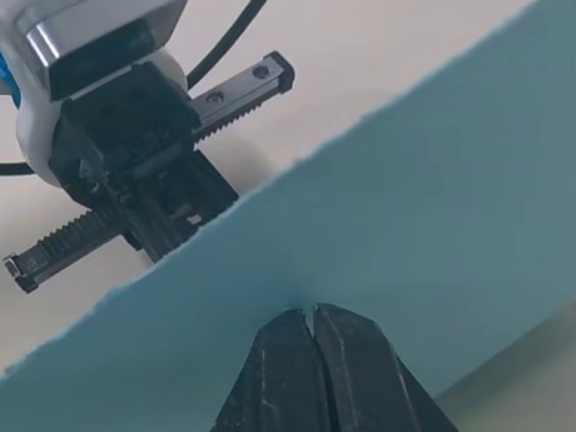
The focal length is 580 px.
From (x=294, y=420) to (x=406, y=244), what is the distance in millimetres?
43

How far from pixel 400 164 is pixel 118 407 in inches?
2.28

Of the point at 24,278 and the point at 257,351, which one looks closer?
the point at 257,351

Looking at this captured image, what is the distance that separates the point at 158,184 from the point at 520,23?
126mm

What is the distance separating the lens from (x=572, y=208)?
0.12m

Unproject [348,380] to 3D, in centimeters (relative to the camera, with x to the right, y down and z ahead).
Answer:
(0.7, 2.0, 6.9)

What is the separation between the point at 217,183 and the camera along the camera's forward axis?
189 millimetres

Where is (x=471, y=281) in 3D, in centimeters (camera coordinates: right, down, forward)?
(3.5, 1.3, 11.2)

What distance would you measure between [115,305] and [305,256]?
29mm

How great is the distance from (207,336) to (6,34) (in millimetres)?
98

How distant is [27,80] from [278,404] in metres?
0.14

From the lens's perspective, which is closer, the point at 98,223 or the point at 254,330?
the point at 254,330

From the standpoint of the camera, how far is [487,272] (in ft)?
0.37

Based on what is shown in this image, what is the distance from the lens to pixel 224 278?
8.6 cm

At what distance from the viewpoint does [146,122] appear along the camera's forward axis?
0.18m

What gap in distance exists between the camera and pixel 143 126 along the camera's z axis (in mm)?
176

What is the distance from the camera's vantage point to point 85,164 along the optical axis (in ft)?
0.59

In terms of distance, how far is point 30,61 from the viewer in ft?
0.48

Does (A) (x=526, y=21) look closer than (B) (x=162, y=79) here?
Yes

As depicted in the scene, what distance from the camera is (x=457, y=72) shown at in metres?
0.09

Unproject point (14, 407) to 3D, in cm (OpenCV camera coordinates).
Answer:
(-4.0, 2.8, 8.1)
